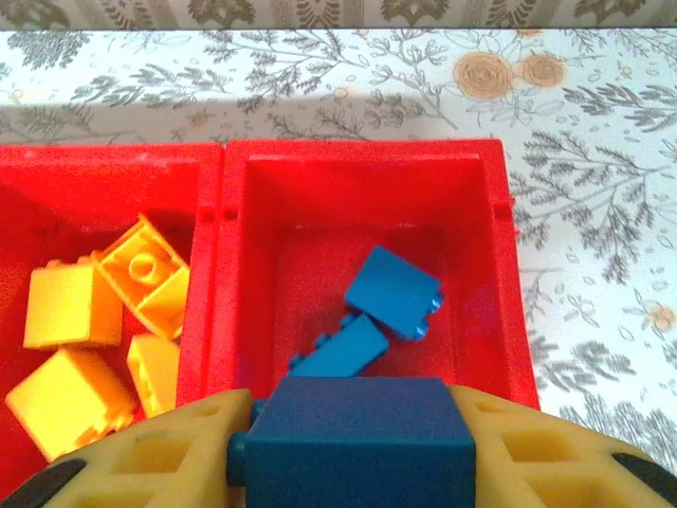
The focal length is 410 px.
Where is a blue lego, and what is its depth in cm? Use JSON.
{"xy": [394, 291], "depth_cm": 20.3}
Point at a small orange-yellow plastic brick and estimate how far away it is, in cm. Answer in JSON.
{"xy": [71, 401], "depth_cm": 19.0}
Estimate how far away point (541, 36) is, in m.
0.290
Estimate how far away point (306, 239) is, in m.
0.244
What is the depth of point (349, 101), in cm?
27.7
